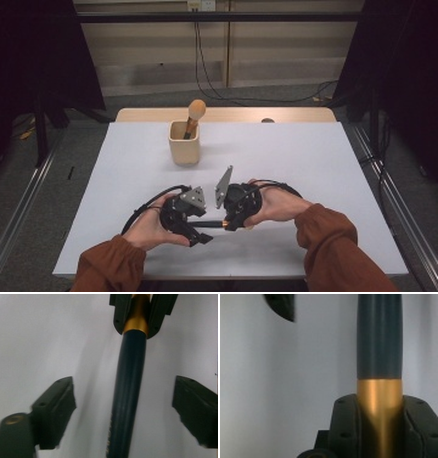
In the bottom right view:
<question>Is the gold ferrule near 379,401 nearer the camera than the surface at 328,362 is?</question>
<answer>yes</answer>
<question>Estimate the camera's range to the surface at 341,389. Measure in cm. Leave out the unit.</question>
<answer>15.1</answer>
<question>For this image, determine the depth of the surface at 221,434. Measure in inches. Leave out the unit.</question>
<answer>6.3</answer>
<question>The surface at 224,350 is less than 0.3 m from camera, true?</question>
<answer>yes</answer>
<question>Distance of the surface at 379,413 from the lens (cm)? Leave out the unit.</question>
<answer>7.8</answer>
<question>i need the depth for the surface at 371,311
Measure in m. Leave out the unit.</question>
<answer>0.080</answer>
